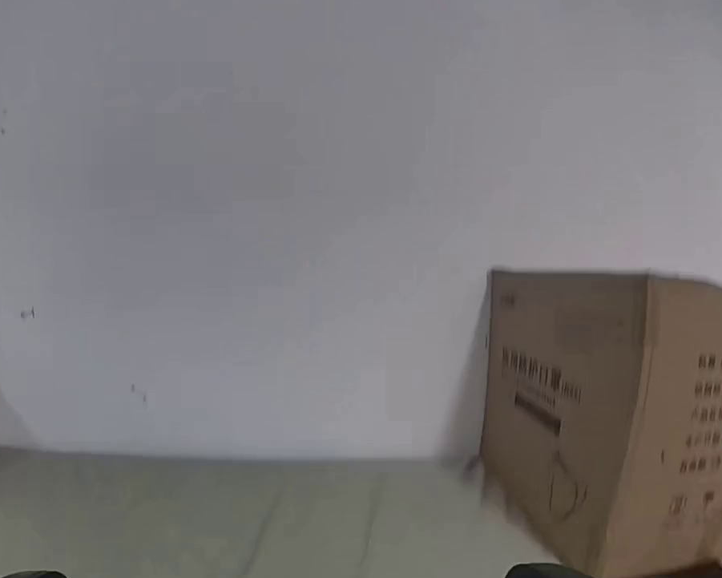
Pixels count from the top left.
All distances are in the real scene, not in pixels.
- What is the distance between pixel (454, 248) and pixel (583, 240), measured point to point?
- 389 mm
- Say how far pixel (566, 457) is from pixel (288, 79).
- 1066 mm
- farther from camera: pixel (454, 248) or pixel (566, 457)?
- pixel (454, 248)
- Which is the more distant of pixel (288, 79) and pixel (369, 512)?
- pixel (288, 79)
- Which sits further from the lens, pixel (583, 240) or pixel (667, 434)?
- pixel (583, 240)
